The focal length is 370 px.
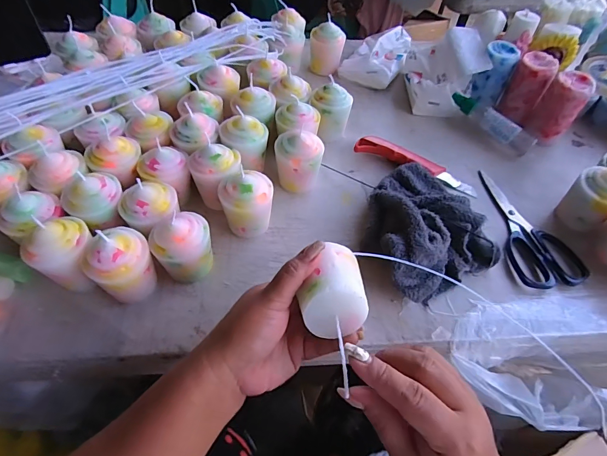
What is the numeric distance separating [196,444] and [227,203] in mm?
216

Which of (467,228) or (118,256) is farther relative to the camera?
(467,228)

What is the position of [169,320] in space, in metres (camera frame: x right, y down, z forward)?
(-0.135, 0.093, 0.372)

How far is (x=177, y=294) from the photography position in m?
0.39

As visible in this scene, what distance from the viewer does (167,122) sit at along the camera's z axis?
0.46 metres

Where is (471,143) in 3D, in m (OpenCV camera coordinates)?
(0.255, -0.128, 0.562)

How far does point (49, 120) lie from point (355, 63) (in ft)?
1.46

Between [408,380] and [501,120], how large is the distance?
1.500 ft

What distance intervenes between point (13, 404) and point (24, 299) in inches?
3.82

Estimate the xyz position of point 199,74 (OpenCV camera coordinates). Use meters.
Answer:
(-0.144, -0.212, 0.512)

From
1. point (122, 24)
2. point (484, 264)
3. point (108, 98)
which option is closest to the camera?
point (484, 264)

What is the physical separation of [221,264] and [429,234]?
0.22 m

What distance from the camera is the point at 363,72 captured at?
1.985 feet

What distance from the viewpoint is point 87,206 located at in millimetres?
371

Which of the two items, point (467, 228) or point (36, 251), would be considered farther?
point (467, 228)

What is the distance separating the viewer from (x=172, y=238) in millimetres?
342

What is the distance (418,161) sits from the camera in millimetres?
502

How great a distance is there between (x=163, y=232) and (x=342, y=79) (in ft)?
1.41

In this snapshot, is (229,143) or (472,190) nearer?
(229,143)

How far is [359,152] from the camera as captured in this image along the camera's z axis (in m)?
0.52

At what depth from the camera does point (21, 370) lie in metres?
0.34

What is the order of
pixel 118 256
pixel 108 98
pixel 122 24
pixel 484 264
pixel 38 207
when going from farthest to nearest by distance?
pixel 122 24 > pixel 108 98 > pixel 484 264 > pixel 38 207 > pixel 118 256

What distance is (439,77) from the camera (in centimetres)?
56.4
